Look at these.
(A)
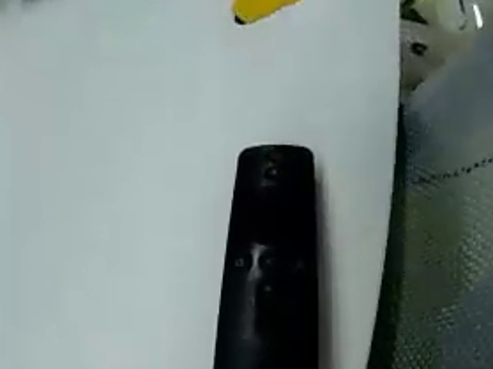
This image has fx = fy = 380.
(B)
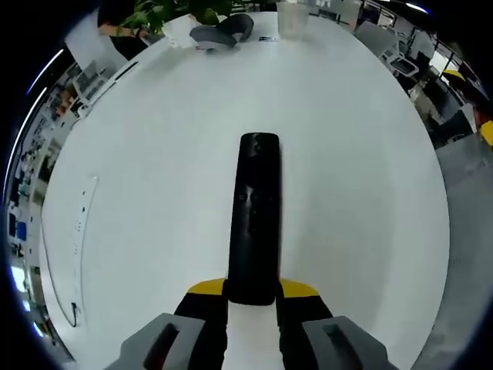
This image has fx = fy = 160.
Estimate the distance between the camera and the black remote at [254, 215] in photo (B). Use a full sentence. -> The black remote at [254, 215] in photo (B) is at a depth of 11.9 cm.
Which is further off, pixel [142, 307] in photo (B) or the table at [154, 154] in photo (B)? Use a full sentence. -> Checking pixel [142, 307] in photo (B) against the table at [154, 154] in photo (B), the farther from the camera turns out to be the table at [154, 154] in photo (B).
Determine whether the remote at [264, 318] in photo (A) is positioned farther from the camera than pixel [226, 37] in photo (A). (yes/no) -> No.
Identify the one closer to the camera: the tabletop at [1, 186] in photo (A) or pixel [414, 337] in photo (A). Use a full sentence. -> Looking at the tabletop at [1, 186] in photo (A) and pixel [414, 337] in photo (A), what sits nearer the lens is pixel [414, 337] in photo (A).
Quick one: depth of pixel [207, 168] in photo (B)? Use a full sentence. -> Pixel [207, 168] in photo (B) lies at roughly 15.8 cm from the camera.
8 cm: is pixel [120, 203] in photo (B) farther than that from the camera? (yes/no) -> Yes.
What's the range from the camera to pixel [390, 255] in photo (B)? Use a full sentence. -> The camera's distance to pixel [390, 255] in photo (B) comes out to 11.9 cm.
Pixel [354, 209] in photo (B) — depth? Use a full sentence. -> The distance from the camera to pixel [354, 209] in photo (B) is 13.7 cm.
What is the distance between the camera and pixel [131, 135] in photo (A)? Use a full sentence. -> The estimated depth of pixel [131, 135] in photo (A) from the camera is 22.2 cm.
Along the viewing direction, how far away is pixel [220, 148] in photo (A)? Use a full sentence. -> Pixel [220, 148] in photo (A) has a depth from the camera of 20.7 cm.
